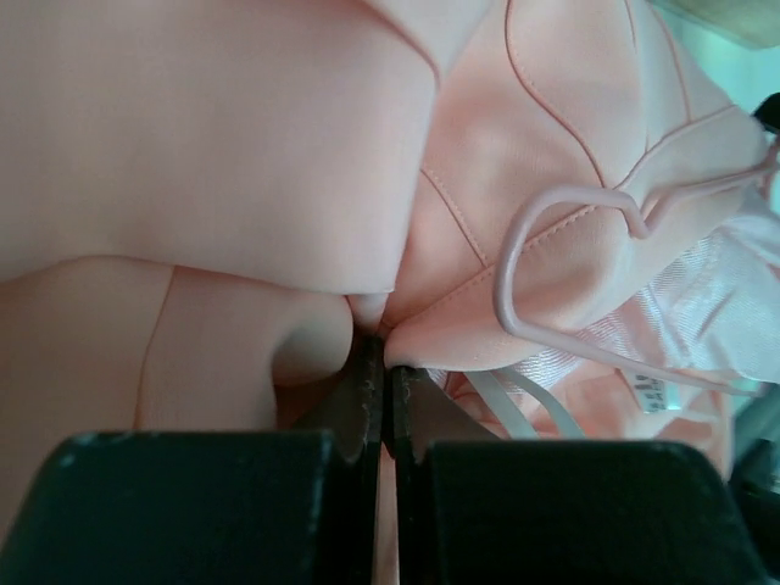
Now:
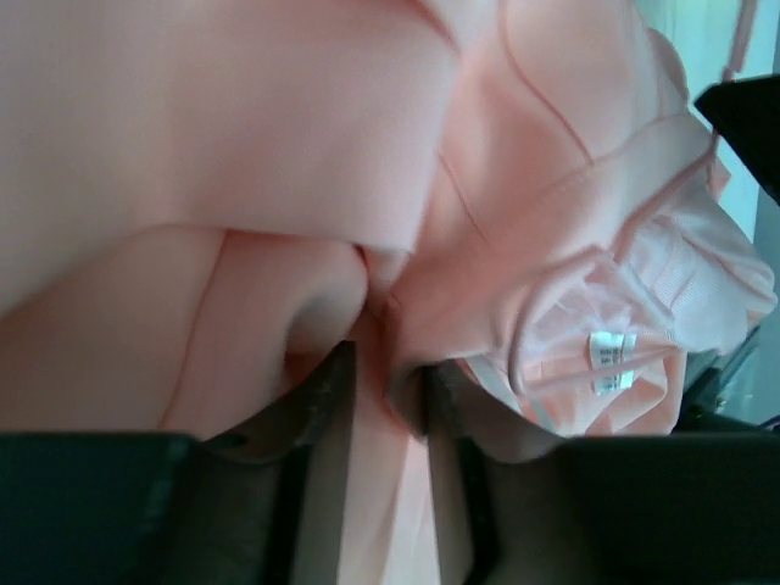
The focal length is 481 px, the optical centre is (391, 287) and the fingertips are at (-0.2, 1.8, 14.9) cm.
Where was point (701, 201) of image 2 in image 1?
[756, 214]
